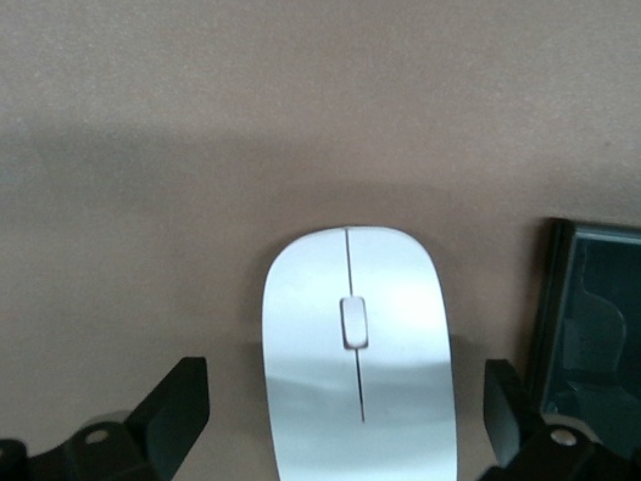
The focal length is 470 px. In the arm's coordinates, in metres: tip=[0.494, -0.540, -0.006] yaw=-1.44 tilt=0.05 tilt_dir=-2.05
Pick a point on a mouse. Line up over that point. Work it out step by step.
Mouse: pixel (357, 352)
Where the gripper would land: (347, 395)
Error right in the image ≈ 0.004 m
Error up in the image ≈ 0.024 m
Image right, in the arm's axes = (cos(yaw), sin(yaw)) = (cos(-1.44), sin(-1.44)) = (0.130, -0.991)
Image up, in the arm's axes = (-sin(yaw), cos(yaw)) = (0.991, 0.130)
Move = error right × image right + error up × image up = 0.004 × (0.130, -0.991) + 0.024 × (0.991, 0.130) = (0.024, -0.001) m
Goal = tip + move = (0.494, -0.540) + (0.024, -0.001) = (0.518, -0.541) m
Length of the move = √(0.024² + (-0.001)²) = 0.024 m
Lined up to begin with (within 0.02 m)? 0.024 ≥ 0.02, so no
